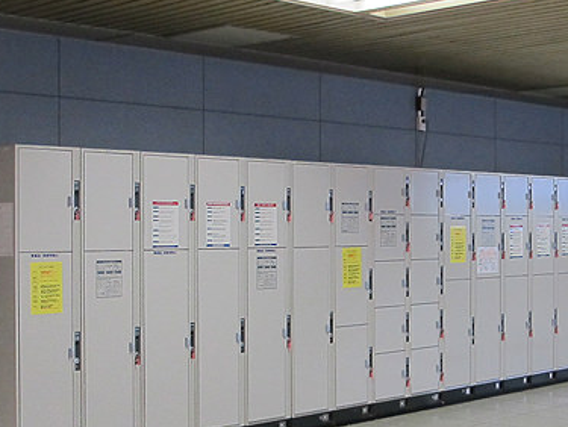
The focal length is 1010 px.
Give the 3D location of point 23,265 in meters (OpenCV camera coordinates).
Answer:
(-1.66, 0.33, 6.48)

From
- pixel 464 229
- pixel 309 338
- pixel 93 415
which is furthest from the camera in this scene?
pixel 464 229

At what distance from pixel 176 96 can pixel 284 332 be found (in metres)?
2.09

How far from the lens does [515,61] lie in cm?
936

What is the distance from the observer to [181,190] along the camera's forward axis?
7.28 meters

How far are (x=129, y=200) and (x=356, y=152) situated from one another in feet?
10.7

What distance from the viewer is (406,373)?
8947 millimetres

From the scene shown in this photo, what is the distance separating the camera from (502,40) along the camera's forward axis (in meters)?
8.33

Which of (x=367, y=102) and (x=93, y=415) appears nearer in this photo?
(x=93, y=415)

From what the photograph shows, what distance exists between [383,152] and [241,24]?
276 centimetres

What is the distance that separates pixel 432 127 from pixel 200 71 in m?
3.02

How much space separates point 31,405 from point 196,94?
3.03 m

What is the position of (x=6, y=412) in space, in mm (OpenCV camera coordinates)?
(-1783, 1283, 6513)

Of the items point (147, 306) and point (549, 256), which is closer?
point (147, 306)

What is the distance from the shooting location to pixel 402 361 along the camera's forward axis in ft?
29.2

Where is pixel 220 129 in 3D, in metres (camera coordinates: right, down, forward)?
(-0.53, -0.70, 8.55)

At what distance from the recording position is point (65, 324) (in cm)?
668

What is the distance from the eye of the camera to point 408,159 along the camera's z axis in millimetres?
10168

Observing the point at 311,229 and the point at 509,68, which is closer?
the point at 311,229

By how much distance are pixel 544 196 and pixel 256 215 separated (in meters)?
4.12

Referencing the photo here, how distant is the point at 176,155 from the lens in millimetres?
7253

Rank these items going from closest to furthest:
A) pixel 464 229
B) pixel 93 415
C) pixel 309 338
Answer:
pixel 93 415 → pixel 309 338 → pixel 464 229

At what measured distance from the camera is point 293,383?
26.2ft
